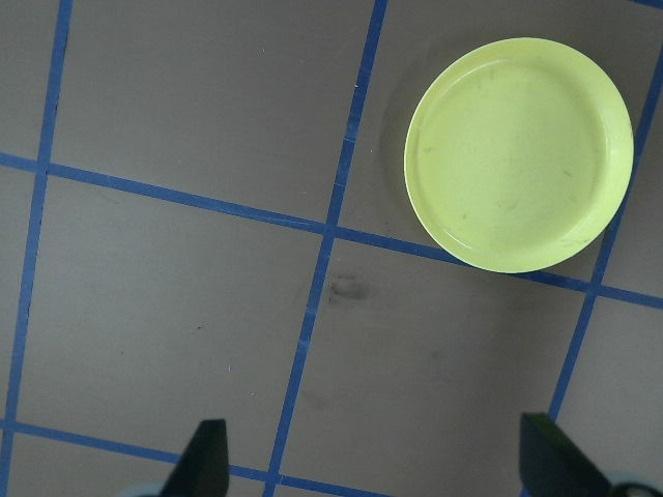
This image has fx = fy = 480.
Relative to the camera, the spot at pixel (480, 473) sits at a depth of 452 mm.
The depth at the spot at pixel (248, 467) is 447 mm.
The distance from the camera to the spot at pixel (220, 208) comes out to 405 mm.
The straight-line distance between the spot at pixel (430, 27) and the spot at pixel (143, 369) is 380 mm.
